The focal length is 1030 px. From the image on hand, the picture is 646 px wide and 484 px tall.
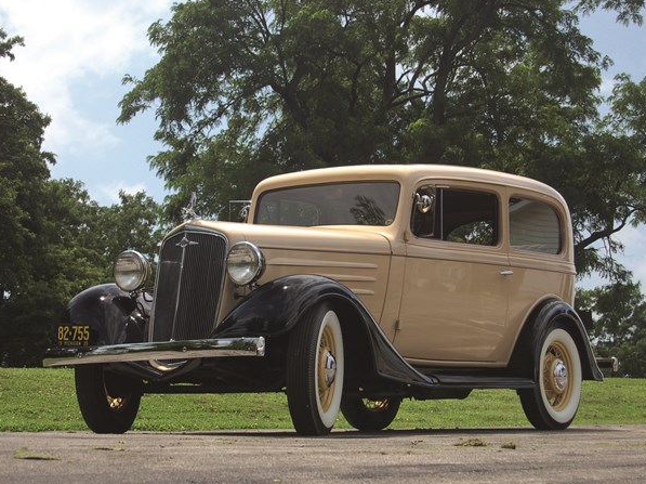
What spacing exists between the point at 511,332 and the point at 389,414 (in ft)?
5.86

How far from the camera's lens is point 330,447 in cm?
552

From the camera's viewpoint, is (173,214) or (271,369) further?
(173,214)

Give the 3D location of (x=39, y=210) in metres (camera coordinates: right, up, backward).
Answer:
(-10.44, 1.16, -37.89)

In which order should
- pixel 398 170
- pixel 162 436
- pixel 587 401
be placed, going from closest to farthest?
1. pixel 162 436
2. pixel 398 170
3. pixel 587 401

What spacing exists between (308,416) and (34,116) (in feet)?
116

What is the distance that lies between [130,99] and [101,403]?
24.9m

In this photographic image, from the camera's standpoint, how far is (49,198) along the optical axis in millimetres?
39579

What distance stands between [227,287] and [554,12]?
24332mm

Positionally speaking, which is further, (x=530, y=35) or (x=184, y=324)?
(x=530, y=35)

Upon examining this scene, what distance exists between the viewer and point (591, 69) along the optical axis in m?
29.7

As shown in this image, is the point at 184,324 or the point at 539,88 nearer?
the point at 184,324

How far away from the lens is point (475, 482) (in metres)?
3.83

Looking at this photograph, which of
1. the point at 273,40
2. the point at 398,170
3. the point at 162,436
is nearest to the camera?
the point at 162,436

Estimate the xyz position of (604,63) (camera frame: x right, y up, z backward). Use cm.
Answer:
(803, 510, -2961)

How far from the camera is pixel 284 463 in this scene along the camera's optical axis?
4341mm

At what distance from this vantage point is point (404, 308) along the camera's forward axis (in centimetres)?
861

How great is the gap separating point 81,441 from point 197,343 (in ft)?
3.19

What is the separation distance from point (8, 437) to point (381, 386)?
9.54 feet

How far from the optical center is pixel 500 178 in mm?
9774

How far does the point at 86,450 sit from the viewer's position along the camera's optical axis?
16.3 feet

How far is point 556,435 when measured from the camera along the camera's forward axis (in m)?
8.11

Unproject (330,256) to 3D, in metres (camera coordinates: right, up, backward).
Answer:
(0.06, -0.11, -8.13)
